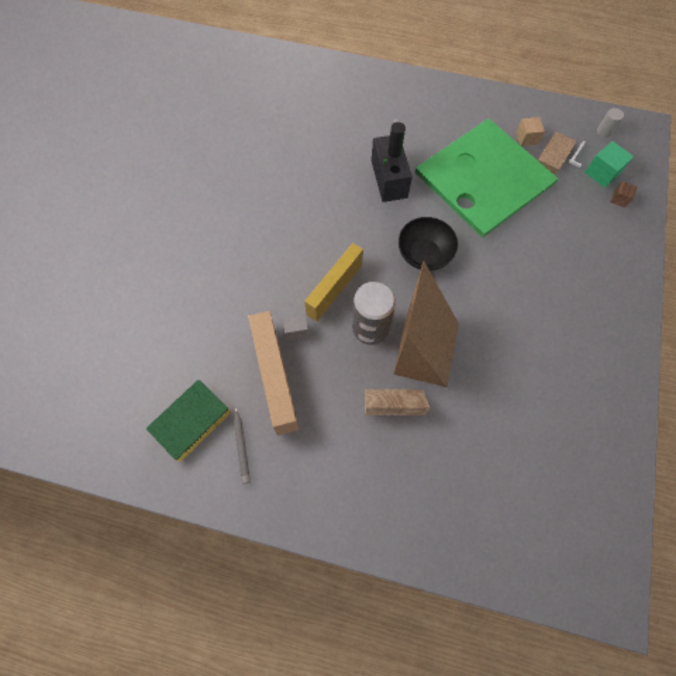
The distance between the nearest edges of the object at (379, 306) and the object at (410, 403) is 80 millimeters.
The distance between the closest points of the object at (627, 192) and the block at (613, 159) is 16 millimeters.
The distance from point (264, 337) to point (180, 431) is 202 millimeters.
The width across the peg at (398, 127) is 26 millimeters.
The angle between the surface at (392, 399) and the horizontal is 51 deg.
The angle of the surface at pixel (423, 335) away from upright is 27 deg.
